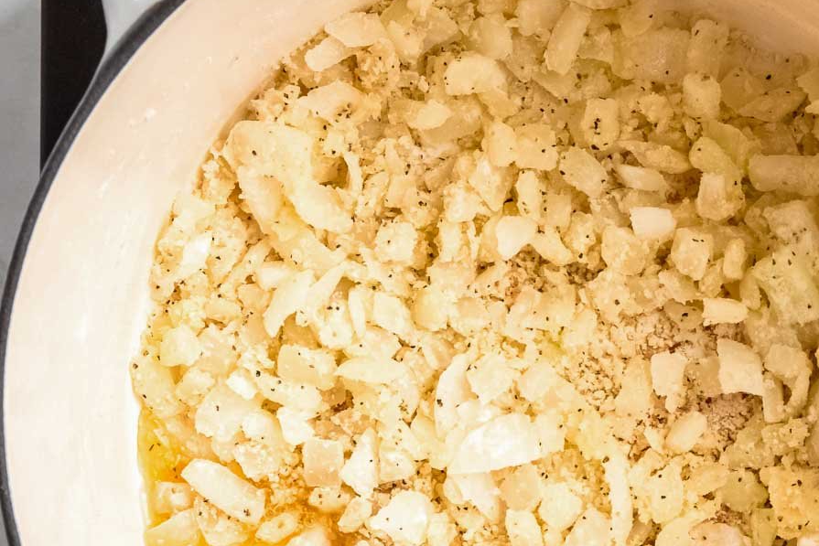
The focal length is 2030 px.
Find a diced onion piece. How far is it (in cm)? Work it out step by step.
Pixel: (497, 445)
Opposite edges: (447, 463), (535, 432)
Apparent span = √((535 - 447)² + (463 - 432)²) = 93 px
True span ≈ 2.5 cm
Distance = focal length × true span / apparent span = 2030 × 2.5 / 93 = 54.6 cm
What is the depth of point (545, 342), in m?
0.562
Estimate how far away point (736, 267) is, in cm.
55.3
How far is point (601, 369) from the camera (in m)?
0.560
